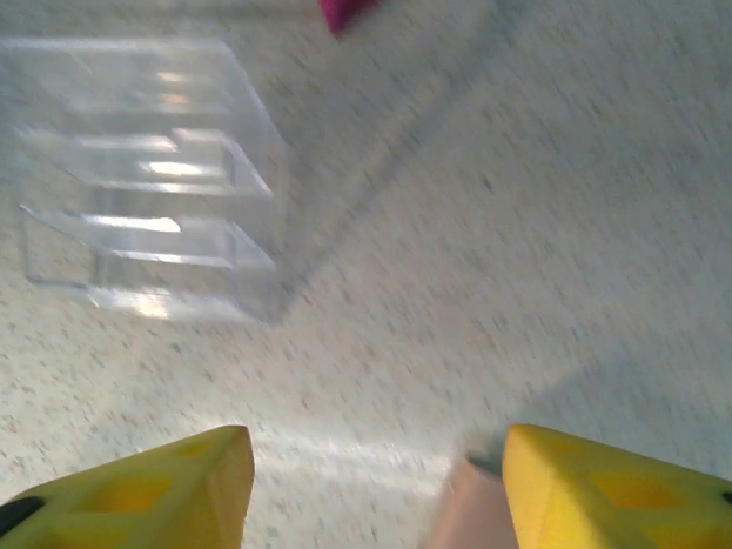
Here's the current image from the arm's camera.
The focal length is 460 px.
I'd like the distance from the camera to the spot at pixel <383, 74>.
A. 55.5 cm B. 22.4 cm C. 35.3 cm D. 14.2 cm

B

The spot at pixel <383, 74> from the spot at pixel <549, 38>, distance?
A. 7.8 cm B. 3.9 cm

A

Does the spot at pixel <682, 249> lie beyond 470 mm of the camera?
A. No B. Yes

A

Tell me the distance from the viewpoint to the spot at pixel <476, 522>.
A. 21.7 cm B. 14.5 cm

A

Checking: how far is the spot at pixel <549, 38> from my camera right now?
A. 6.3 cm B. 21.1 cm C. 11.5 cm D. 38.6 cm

B

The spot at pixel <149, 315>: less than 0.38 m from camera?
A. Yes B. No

A

